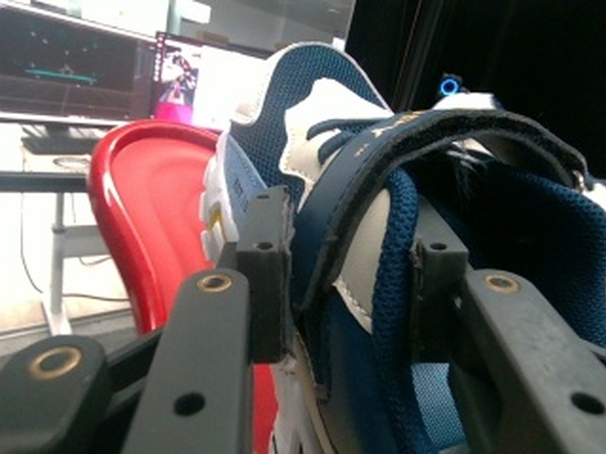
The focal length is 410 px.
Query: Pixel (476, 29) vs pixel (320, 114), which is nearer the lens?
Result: pixel (320, 114)
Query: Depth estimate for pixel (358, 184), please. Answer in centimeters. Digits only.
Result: 8.6
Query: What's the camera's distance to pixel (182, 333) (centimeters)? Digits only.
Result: 6.4
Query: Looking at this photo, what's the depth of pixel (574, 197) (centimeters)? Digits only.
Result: 9.1
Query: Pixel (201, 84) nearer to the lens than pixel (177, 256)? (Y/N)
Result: N
